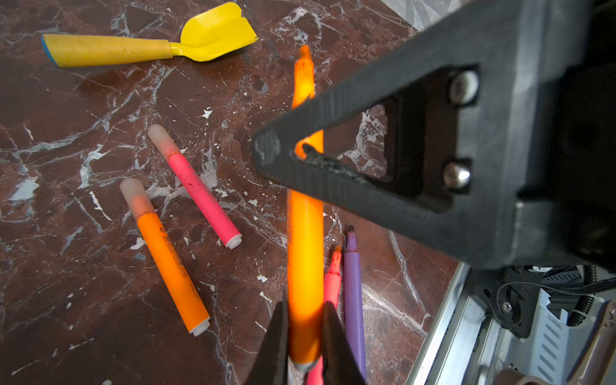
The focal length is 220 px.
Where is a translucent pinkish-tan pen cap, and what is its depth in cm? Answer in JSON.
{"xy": [157, 132], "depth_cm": 20.6}
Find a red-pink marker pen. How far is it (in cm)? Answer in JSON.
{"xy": [225, 229], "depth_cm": 18.8}
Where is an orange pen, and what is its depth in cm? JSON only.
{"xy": [189, 303], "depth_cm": 16.3}
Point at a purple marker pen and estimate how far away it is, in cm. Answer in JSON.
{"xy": [354, 305], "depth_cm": 18.8}
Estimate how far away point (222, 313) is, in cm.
17.6
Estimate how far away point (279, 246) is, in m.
0.205
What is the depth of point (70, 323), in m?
0.154
